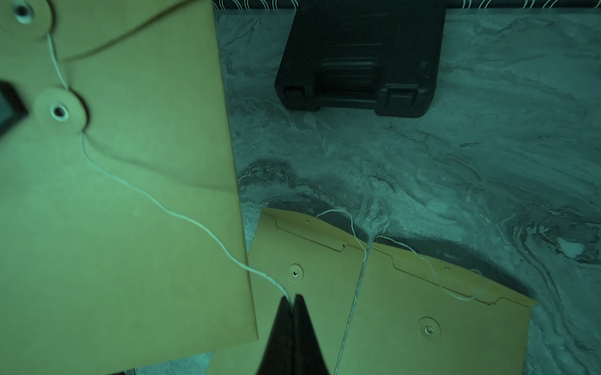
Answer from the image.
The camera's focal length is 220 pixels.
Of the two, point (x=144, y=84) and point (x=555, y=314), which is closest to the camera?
point (x=144, y=84)
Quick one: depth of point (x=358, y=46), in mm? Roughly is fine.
329
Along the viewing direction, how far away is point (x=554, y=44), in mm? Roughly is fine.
321
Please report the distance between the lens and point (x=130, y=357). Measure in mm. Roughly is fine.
158
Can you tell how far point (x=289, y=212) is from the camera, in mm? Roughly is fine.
343
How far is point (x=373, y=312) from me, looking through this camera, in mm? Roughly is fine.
289
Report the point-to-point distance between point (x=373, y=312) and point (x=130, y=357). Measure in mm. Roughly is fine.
255
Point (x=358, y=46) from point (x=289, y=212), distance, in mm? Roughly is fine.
257
